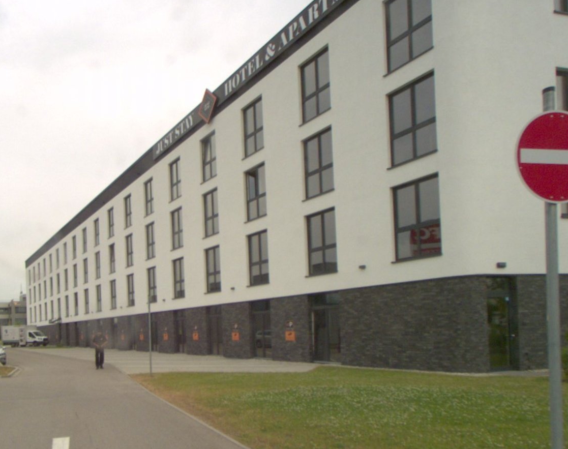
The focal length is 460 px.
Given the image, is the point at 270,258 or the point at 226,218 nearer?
the point at 270,258

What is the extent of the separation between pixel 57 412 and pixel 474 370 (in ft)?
38.9

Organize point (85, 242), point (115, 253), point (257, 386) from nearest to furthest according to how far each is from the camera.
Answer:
point (257, 386) < point (115, 253) < point (85, 242)

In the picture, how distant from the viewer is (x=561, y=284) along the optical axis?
1698 centimetres

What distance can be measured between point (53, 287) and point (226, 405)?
2227 inches

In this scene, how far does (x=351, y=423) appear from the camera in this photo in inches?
301

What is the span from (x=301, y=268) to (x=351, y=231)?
2.85 metres

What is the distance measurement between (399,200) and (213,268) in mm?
11976

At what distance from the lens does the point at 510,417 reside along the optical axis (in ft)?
26.9

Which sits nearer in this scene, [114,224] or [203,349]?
[203,349]

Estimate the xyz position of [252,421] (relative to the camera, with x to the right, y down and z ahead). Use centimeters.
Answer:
(-51, 342, 787)

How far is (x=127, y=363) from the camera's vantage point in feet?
71.9

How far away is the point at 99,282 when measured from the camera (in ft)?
136

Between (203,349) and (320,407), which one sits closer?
(320,407)

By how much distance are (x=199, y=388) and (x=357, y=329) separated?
288 inches

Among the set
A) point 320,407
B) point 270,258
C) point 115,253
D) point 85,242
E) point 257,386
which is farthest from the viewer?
point 85,242

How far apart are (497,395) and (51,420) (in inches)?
368

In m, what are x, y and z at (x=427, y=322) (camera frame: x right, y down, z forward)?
(4.28, 3.14, 15.97)

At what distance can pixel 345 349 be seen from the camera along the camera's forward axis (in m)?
18.2

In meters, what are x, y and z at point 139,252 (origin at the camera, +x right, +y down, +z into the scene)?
(-10.86, 1.81, 34.15)

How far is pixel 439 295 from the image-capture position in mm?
15818

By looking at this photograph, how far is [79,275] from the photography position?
46.9 meters

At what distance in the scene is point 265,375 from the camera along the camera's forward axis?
1604cm
